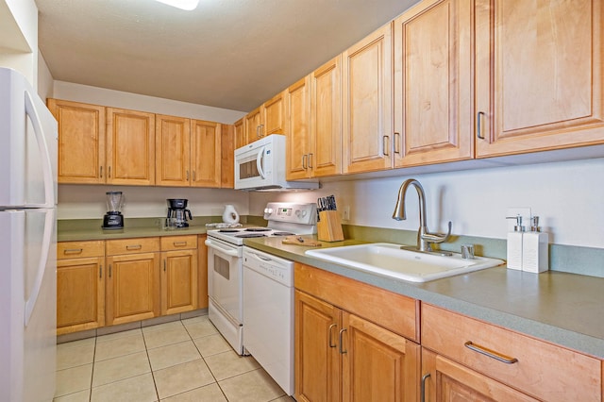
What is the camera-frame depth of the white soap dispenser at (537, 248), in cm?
115.4
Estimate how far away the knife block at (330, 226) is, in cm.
203.3
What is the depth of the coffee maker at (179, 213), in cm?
315.6
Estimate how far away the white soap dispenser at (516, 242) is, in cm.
121.0
